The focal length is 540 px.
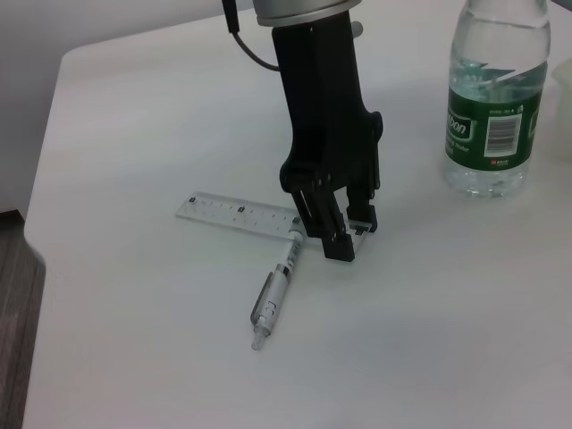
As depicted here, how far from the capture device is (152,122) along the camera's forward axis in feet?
1.81

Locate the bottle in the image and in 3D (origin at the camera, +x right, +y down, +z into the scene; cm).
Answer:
(496, 99), at (12.8, -7.2, 34.1)

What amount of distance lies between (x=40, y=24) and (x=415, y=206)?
22.71 inches

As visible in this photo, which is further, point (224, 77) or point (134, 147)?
point (224, 77)

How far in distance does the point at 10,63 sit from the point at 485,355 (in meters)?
0.71

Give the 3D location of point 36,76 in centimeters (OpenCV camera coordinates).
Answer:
(-35.4, -19.3, 75.7)

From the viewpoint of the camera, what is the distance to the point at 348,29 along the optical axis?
28.0cm

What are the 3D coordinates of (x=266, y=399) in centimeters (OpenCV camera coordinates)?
(-1.4, 10.0, 29.7)

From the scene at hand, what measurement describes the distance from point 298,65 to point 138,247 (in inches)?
7.88

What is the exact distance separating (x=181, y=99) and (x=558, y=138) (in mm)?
366

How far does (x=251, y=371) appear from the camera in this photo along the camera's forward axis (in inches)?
12.27

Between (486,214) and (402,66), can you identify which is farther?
(402,66)

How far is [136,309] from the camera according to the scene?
0.36 m

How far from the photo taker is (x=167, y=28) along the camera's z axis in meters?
0.74

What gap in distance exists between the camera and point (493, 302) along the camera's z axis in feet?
1.07

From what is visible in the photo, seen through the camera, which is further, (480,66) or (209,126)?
(209,126)

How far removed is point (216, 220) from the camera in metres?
0.42

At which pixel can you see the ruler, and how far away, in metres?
[237, 213], 0.423 metres

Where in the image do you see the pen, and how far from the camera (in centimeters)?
(278, 295), 34.1 centimeters

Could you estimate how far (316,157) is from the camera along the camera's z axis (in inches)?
12.01
